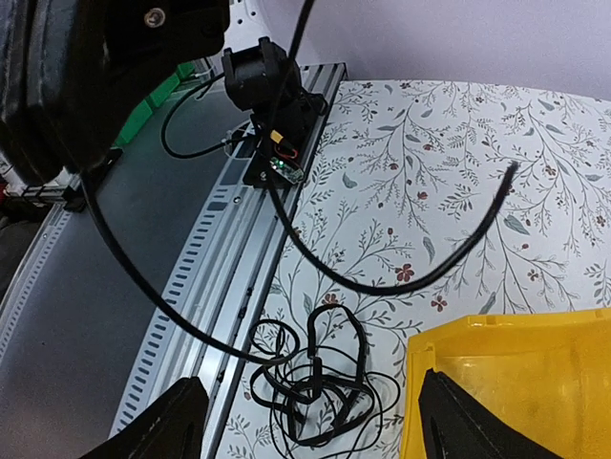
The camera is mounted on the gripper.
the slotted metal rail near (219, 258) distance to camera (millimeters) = 370
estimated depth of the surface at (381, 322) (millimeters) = 284
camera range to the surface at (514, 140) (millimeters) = 364
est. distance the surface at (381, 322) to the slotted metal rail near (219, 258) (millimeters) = 197
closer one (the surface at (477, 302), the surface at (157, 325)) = surface at (477, 302)
